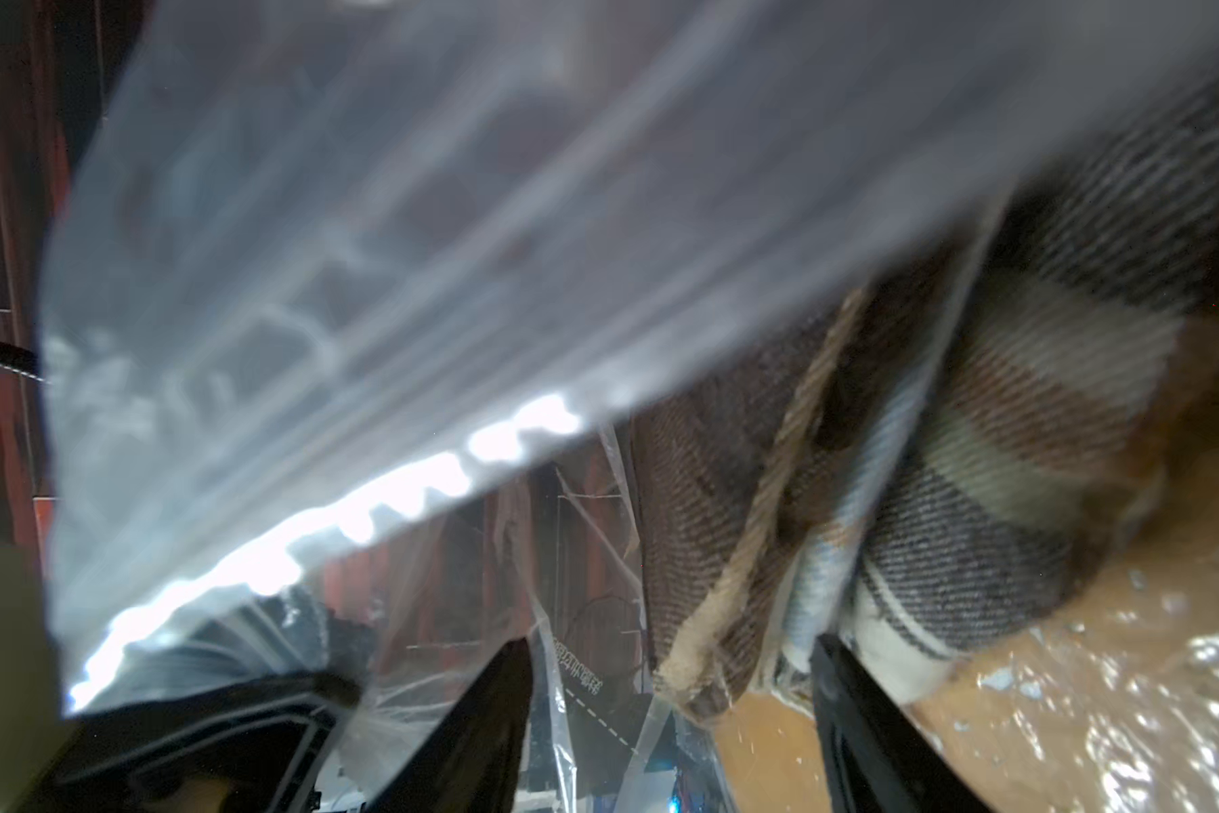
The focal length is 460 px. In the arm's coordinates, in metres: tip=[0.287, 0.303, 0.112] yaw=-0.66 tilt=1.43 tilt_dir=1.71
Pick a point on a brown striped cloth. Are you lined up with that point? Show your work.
Brown striped cloth: at (1126, 258)
Spot straight below the gripper: (998, 652)
Offset right in the picture ≈ 0.057 m
Offset up in the picture ≈ 0.063 m
Picture right, in the arm's axes = (cos(yaw), sin(yaw)) = (cos(-0.66), sin(-0.66)) = (0.790, -0.613)
Picture up, in the arm's axes = (-sin(yaw), cos(yaw)) = (0.613, 0.790)
Move = offset right · picture right + offset up · picture up = 0.057 · (0.790, -0.613) + 0.063 · (0.613, 0.790) = (0.084, 0.015) m
Target = tip + move = (0.287, 0.303) + (0.084, 0.015) = (0.371, 0.318) m
Distance to move = √(0.084² + 0.015²) = 0.085 m
Lined up (within 0.02 m)? 0.085 ≥ 0.02, so no
